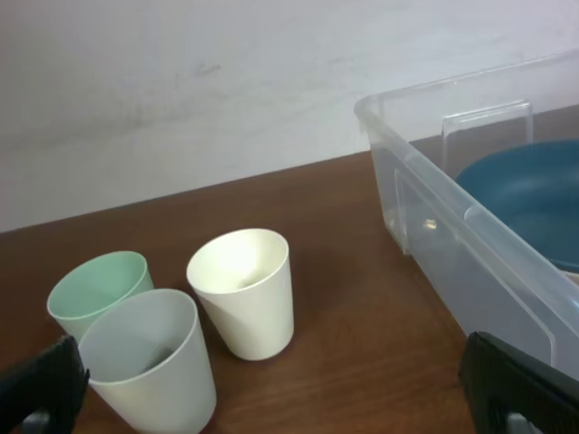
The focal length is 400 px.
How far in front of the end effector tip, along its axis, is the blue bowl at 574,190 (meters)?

0.280 meters forward.

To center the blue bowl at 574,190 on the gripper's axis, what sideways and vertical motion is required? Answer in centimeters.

Go 28.7 centimeters right and 7.3 centimeters down.

